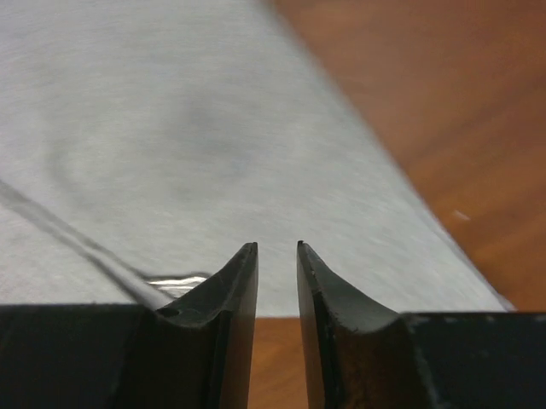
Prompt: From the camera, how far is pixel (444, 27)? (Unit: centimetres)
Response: I'd estimate 17.4 centimetres.

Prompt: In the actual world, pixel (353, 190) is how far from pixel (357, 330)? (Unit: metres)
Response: Roughly 0.186 metres.

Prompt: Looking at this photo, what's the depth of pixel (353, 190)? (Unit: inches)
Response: I'd estimate 8.6 inches.

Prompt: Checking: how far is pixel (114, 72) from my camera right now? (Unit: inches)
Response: I'd say 6.7 inches.

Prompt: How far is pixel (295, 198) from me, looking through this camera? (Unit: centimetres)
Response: Its depth is about 21.7 centimetres.

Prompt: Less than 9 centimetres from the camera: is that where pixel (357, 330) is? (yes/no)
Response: yes

